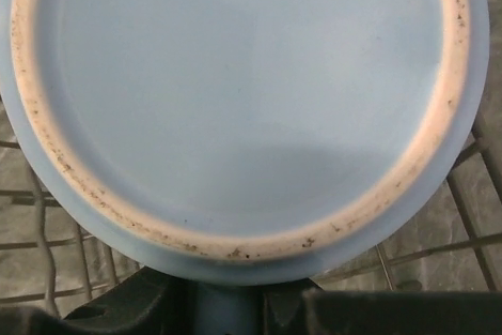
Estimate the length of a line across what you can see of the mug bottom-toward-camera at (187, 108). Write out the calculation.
True size ≈ 9.7 cm
Opposite edges: (6, 108), (476, 108)
Apparent size = 476 - 6 = 470 px
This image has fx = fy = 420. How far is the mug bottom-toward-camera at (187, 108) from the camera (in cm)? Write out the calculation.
Depth = focal length · true size / apparent size = 420 · 9.7 / 470 = 8.7 cm
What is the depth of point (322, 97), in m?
0.085
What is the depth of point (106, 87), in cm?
8.7
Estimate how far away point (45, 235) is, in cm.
24.4
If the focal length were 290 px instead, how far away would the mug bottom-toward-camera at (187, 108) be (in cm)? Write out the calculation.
Depth = focal length · true size / apparent size = 290 · 9.7 / 470 = 6.0 cm
